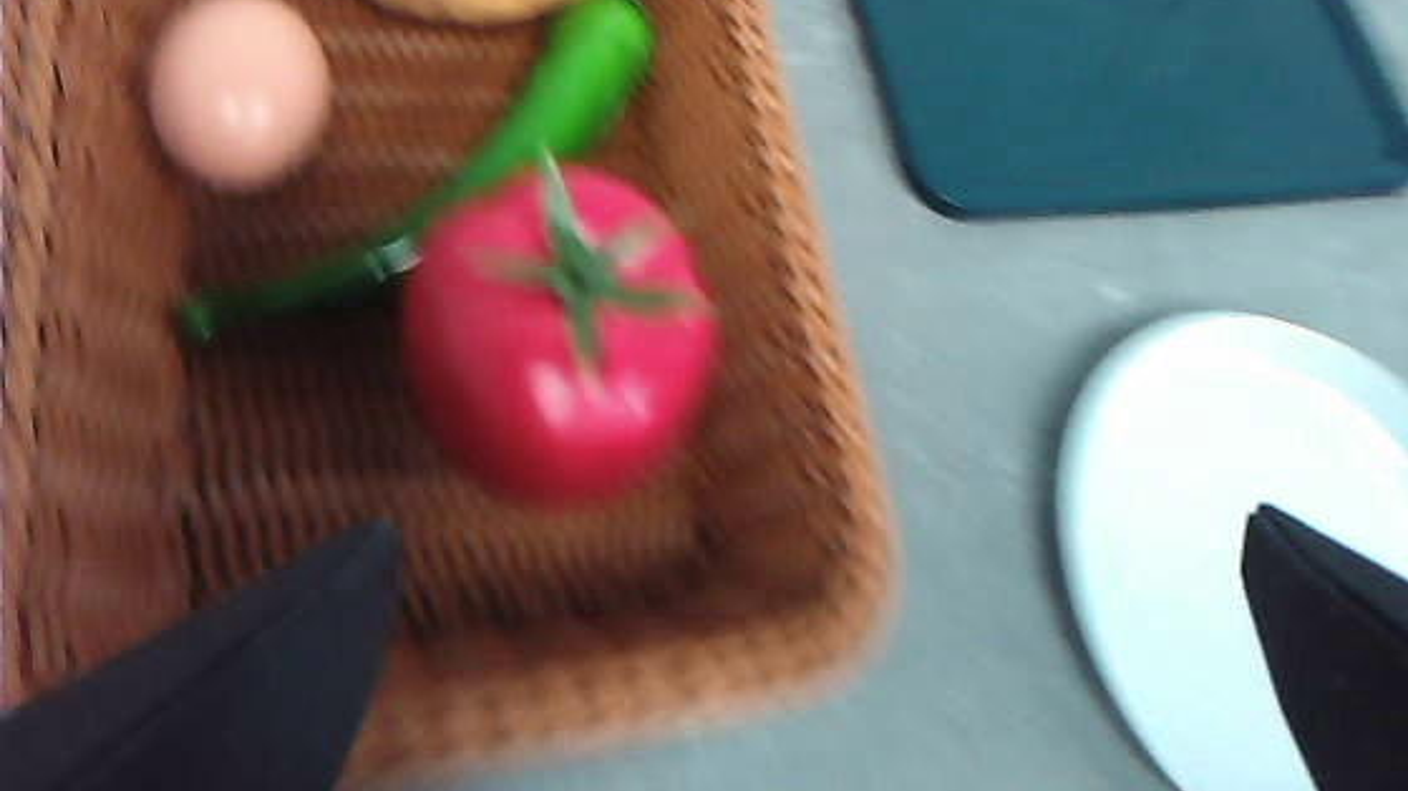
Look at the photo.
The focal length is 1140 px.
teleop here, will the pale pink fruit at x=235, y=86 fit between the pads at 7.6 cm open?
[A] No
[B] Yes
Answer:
B
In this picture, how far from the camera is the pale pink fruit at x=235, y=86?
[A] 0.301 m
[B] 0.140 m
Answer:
A
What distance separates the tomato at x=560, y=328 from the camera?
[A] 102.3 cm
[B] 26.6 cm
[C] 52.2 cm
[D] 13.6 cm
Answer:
B
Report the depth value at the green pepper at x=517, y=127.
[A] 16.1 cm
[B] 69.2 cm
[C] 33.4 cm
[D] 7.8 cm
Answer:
C
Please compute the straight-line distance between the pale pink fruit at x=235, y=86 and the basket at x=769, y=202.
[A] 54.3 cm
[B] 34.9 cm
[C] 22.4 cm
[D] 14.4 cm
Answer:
D
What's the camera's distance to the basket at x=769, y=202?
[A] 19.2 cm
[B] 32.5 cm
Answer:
B
